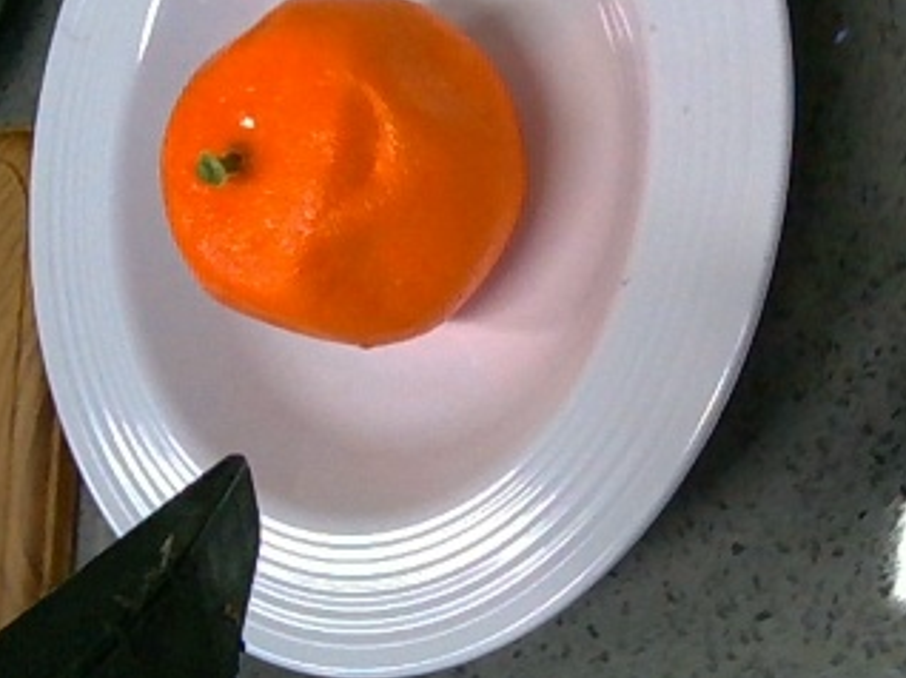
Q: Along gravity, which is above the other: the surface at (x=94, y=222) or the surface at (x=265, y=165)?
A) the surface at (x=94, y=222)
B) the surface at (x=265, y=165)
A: B) the surface at (x=265, y=165)
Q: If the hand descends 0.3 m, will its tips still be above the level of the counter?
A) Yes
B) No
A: B) No
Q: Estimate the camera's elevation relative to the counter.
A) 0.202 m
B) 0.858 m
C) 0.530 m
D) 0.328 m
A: A) 0.202 m
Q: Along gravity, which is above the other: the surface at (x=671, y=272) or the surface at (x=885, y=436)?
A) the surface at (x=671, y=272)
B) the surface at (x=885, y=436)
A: A) the surface at (x=671, y=272)
